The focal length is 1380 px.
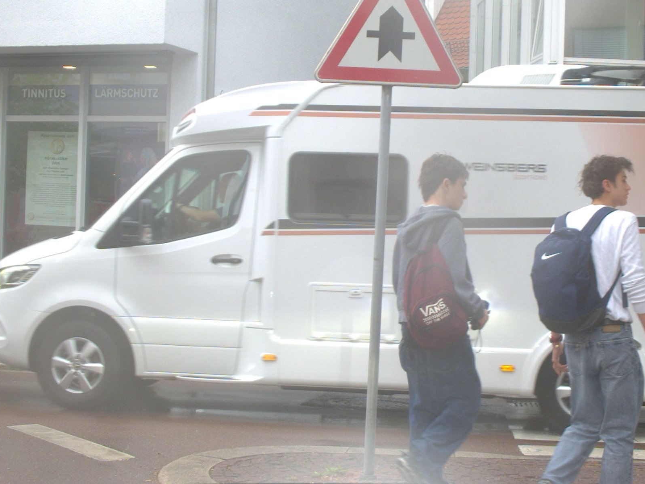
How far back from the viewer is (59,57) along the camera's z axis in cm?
1683

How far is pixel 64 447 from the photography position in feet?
29.6

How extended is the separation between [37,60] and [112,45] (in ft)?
4.67

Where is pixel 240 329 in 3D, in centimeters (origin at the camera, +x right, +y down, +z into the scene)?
(-64, 68, 1070)

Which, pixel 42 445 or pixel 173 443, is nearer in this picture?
pixel 42 445

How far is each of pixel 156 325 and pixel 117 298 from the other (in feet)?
1.29

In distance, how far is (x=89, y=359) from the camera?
10.7 metres

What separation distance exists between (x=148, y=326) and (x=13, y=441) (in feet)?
6.51

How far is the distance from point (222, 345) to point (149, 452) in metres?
1.92

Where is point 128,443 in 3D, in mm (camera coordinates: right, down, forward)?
(-1501, 1548, 10674)

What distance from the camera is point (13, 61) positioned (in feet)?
55.1

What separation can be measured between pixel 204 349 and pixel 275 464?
7.71 ft

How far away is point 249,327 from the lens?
10659mm

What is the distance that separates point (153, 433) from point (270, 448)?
106 cm

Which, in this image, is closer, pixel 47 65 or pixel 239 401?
pixel 239 401

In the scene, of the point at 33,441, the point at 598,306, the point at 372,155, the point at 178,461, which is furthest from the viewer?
the point at 372,155

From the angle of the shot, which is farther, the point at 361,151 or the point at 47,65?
the point at 47,65

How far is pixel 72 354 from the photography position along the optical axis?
36.0 ft

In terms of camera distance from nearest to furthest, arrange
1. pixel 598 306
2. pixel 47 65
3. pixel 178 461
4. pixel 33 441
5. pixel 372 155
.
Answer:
pixel 598 306
pixel 178 461
pixel 33 441
pixel 372 155
pixel 47 65

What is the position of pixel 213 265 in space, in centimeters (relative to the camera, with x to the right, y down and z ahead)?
(-85, 18, 1073)

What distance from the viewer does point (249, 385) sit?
10635 mm

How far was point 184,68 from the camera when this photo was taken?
16.5m

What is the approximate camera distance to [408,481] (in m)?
6.81
